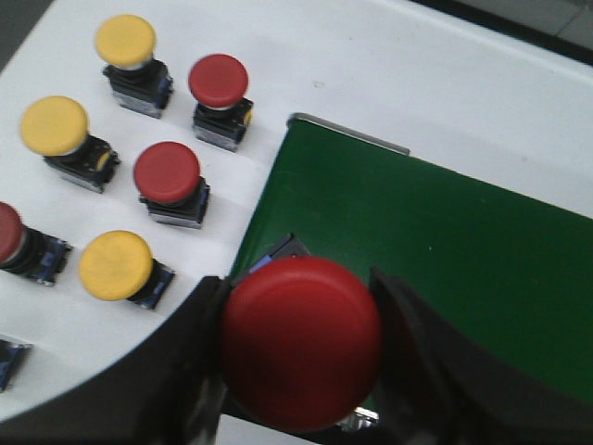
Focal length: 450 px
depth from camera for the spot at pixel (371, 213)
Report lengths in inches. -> 10.8 in, roughly.
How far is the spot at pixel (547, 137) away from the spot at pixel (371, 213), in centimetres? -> Roughly 20.4 cm in a straight line.
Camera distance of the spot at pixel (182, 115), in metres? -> Close to 0.355 m.
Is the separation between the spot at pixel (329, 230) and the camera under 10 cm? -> no
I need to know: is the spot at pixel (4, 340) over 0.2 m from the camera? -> yes
